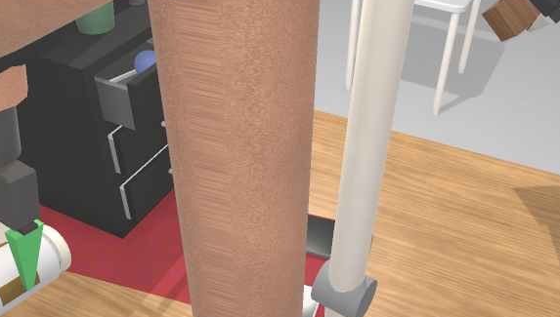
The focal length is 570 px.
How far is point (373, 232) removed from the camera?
2.958ft

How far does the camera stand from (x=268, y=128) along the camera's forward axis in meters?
0.281

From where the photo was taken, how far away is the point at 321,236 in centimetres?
88.3

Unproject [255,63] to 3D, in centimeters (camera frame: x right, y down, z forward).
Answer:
(-1.1, -4.2, 25.7)

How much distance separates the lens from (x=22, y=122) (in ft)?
2.732

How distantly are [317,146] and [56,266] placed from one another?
1.798ft

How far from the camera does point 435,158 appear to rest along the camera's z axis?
1.049 metres

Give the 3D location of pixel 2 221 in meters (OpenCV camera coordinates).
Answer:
(-0.269, 0.062, 0.566)

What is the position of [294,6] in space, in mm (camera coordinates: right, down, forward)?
(7, -66, 249)

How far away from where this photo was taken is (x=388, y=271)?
83.9 cm

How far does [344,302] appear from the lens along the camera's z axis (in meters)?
0.626

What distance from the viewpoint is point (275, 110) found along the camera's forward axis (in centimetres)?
27.7

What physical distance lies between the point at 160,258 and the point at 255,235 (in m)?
0.568

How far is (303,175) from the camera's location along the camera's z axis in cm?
32.4
